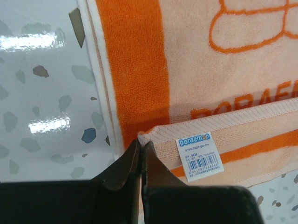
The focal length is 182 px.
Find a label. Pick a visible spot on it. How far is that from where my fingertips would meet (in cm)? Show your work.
Where the fingertips would meet: pixel (142, 143), depth ≈ 14.8 cm
Label: pixel (200, 154), depth ≈ 15.6 cm
Forward = object depth − fingertip depth = 15.6 − 14.8 = 0.8 cm
Right of the fingertips ≈ 4.9 cm
Down from the fingertips ≈ 1.1 cm
Total distance = √(forward² + right² + down²) = √(0.8² + 4.9² + 1.1²) = 5.1 cm
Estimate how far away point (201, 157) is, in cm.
15.5
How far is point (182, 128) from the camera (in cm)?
15.5
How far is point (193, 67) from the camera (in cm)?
16.5
